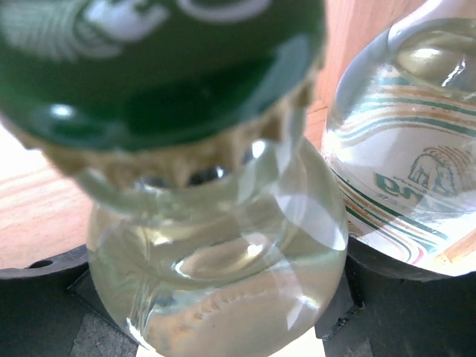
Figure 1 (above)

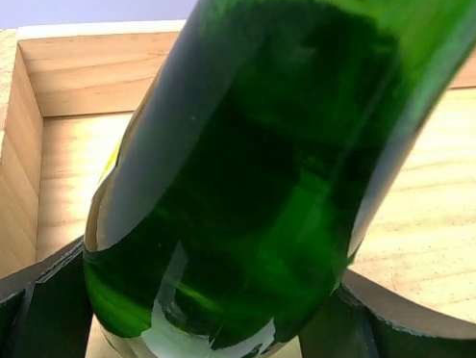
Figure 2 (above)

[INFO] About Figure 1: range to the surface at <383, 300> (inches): 1.3
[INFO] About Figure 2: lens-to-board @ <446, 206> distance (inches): 9.1
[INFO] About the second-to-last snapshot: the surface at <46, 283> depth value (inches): 1.3
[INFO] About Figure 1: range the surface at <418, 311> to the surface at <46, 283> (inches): 1.6
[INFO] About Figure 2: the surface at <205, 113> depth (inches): 2.8
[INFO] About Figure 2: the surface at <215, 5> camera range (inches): 2.7
